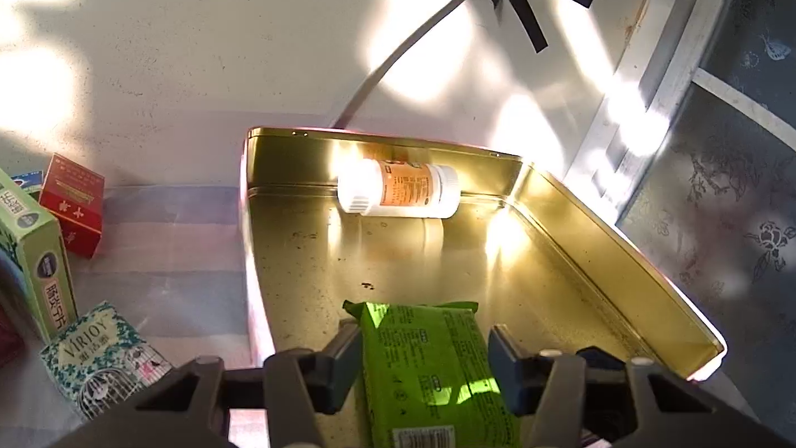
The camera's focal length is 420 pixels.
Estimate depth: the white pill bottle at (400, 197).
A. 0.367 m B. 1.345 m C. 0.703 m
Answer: A. 0.367 m
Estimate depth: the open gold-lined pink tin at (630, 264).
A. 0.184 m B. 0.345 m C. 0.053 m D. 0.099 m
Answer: B. 0.345 m
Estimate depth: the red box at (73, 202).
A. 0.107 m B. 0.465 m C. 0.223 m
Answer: C. 0.223 m
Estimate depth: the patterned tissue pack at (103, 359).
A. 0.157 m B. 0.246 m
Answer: A. 0.157 m
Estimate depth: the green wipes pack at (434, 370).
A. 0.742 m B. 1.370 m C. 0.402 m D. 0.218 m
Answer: D. 0.218 m
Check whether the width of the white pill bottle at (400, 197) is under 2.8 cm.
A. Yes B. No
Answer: B. No
